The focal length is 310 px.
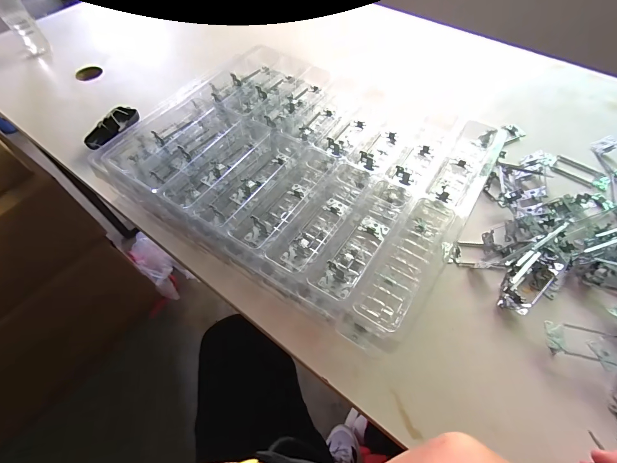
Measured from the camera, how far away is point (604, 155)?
0.553 m

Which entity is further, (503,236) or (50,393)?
(50,393)

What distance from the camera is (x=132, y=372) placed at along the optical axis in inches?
47.50

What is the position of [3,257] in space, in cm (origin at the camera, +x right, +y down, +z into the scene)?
(-75.5, 6.4, 76.8)

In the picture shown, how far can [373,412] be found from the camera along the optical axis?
35.1 cm

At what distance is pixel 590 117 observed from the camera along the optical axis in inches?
24.11

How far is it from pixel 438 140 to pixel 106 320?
4.087 feet

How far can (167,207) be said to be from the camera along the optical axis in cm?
37.4

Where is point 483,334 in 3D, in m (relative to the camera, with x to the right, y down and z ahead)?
(0.223, 0.131, 0.396)

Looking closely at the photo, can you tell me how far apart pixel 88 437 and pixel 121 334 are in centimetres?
34.9

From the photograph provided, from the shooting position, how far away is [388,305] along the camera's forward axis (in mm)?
315

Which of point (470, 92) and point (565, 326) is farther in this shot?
point (470, 92)

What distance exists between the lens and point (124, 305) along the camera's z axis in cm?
115.7

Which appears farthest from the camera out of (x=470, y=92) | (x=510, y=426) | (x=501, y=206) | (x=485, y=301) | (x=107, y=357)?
(x=107, y=357)

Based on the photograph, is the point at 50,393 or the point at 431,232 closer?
the point at 431,232

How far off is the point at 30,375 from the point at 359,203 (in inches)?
45.79

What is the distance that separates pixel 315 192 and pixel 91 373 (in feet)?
3.909

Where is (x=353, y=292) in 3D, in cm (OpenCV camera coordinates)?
(4.7, 6.4, 32.3)

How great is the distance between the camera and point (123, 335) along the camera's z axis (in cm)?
119.1

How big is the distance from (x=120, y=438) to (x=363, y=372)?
125.1 centimetres

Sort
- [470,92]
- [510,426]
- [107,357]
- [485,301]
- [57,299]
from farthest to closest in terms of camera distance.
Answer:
[107,357] → [57,299] → [470,92] → [485,301] → [510,426]

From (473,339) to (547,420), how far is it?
0.103m

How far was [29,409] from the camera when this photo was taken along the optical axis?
94.4cm
